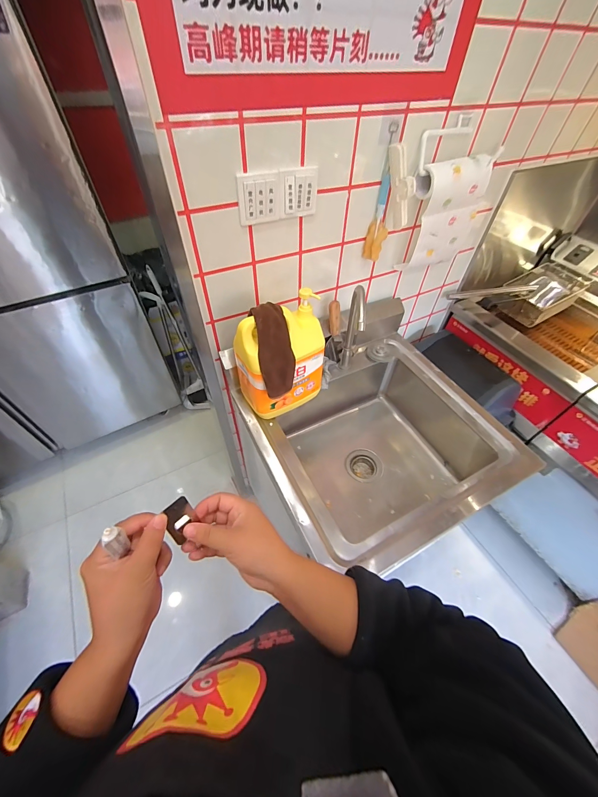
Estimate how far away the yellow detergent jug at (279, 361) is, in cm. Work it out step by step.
Edges: (270, 302), (270, 419)
Physical size: about 27.5 cm
Size in the image = 419 - 302 = 117 px
Focal length: about 300 px
Depth = focal length * physical size / size in the image = 300 * 27.5 / 117 = 70.5 cm
